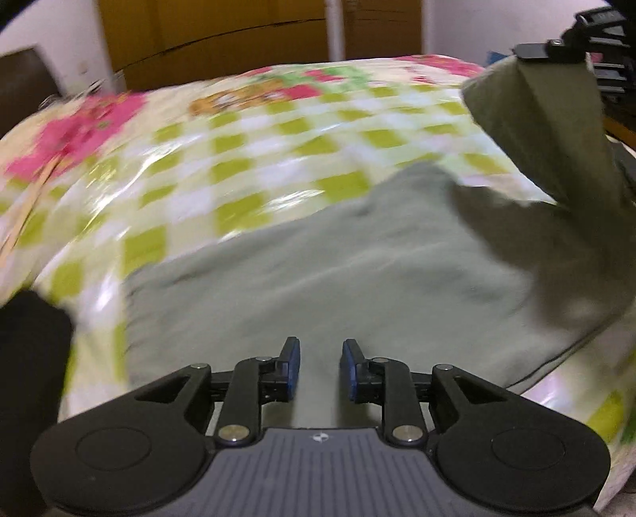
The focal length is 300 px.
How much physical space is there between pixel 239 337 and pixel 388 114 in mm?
458

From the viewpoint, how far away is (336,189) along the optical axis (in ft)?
0.97

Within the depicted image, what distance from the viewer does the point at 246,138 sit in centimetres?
42.5

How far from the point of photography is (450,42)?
1991mm

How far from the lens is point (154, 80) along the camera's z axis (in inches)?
62.12

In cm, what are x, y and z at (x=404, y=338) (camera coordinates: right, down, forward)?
(5.2, 3.9, 17.7)

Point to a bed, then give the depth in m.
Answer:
(247,167), 0.351 m

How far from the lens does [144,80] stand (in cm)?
154.1

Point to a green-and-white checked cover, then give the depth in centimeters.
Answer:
(223,151), 40.1 centimeters

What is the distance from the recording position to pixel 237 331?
0.19 m

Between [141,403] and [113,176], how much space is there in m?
0.45

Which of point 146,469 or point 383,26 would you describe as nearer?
point 146,469

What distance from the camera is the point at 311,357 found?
0.17 meters

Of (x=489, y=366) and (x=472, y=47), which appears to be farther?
(x=472, y=47)

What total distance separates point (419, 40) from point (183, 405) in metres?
3.41

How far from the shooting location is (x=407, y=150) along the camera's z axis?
35.6 cm

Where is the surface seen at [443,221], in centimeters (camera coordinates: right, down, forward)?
(10.9, -4.8, 24.4)

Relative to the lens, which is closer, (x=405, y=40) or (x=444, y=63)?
(x=444, y=63)

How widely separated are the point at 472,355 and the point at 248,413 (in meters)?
0.15
